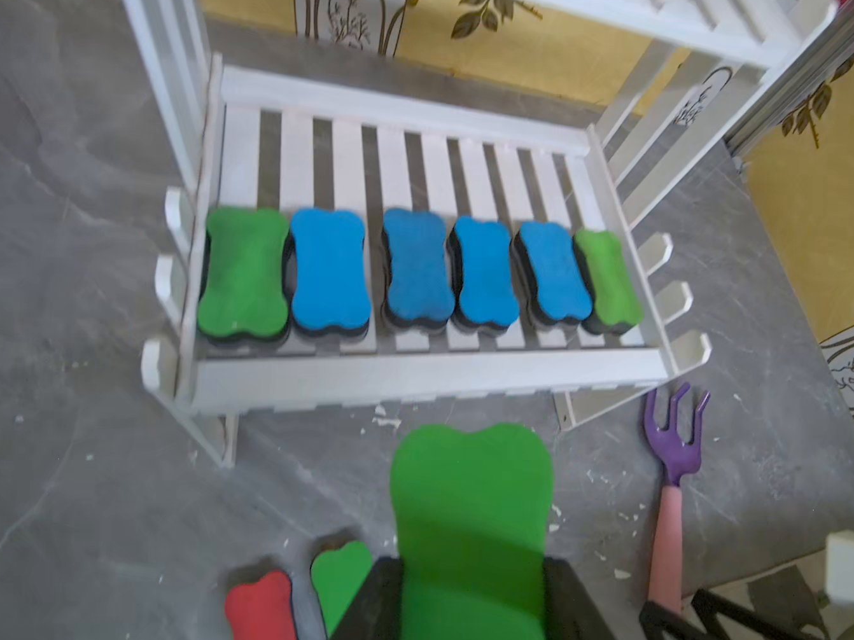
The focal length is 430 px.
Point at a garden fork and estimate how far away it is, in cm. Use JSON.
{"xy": [679, 455], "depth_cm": 42.6}
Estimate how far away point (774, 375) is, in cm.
53.0
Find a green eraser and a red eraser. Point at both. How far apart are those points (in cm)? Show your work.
Green eraser: pixel (599, 248), depth ≈ 29.5 cm
Red eraser: pixel (259, 603), depth ≈ 26.7 cm
Difference in the image plane ≈ 30.8 cm
Depth difference = 29.5 − 26.7 = 2.8 cm
Total distance = √(difference in the image plane² + depth difference²) = √(30.8² + 2.8²) = 30.9 cm
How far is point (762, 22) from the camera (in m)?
0.208
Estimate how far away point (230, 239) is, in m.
0.215
